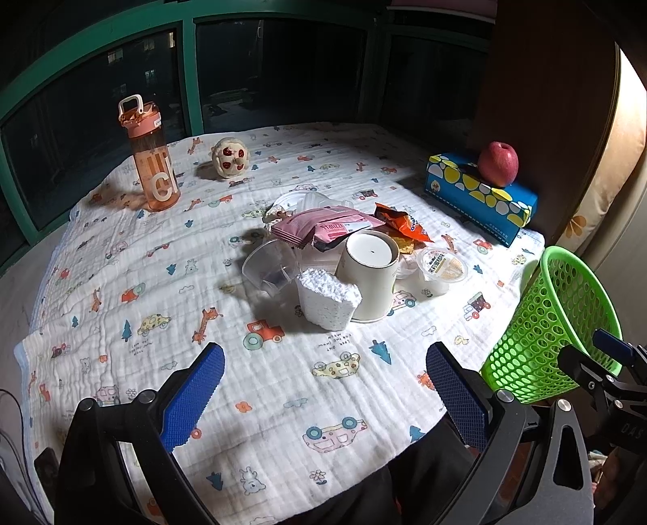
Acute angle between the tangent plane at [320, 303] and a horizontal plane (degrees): 90
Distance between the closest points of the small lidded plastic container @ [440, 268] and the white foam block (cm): 10.4
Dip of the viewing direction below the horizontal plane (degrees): 46
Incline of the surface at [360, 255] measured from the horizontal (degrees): 12
